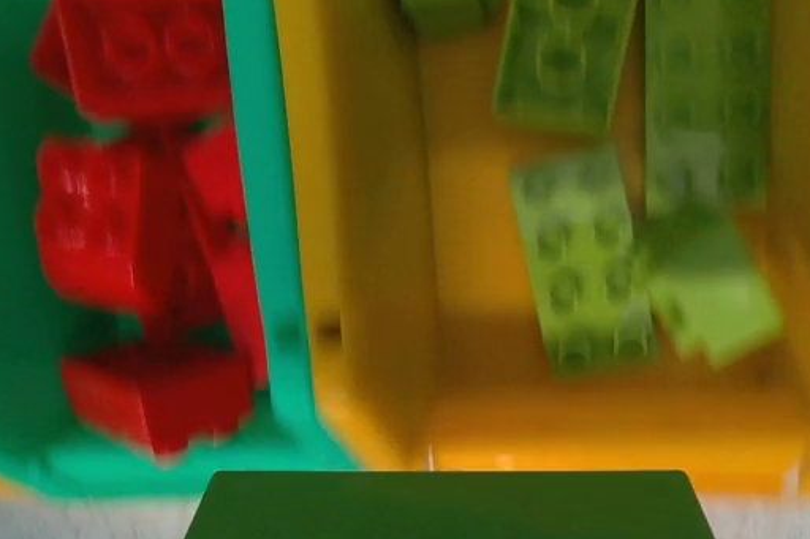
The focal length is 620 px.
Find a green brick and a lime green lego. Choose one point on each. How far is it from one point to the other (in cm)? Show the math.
Green brick: pixel (706, 16), depth ≈ 16.2 cm
Lime green lego: pixel (573, 8), depth ≈ 16.3 cm
Offset in the image plane ≈ 3.5 cm
Depth offset = 16.3 − 16.2 = 0.1 cm
Straight-line distance = √(offset in the image plane² + depth offset²) = √(3.5² + 0.1²) = 3.5 cm
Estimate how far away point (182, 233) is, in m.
0.188
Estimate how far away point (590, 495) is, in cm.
8.1
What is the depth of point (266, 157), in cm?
12.6
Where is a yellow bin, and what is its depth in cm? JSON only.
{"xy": [432, 375], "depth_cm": 18.6}
